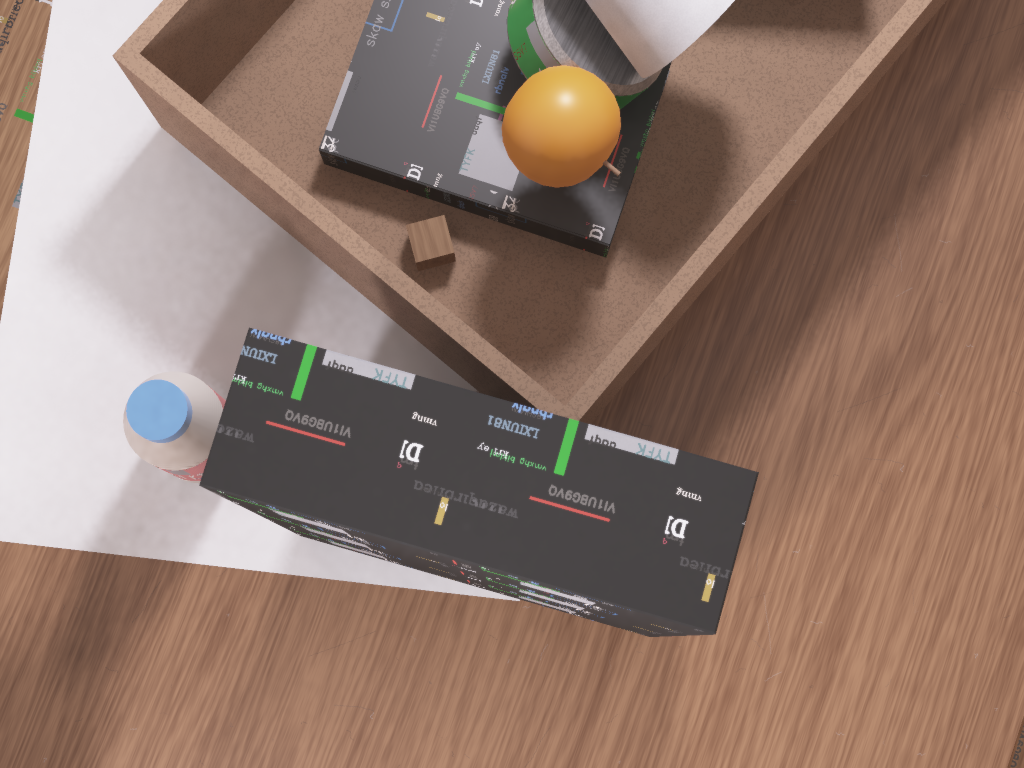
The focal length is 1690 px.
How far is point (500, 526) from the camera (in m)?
0.631
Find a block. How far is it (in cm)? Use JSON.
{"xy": [431, 243], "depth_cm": 93.7}
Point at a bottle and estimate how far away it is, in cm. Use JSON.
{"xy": [173, 423], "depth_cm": 82.5}
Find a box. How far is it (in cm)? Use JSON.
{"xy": [479, 489], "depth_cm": 63.3}
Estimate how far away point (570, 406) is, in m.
0.827
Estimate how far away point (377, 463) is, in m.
0.634
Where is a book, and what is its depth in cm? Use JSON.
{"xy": [450, 120], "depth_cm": 94.0}
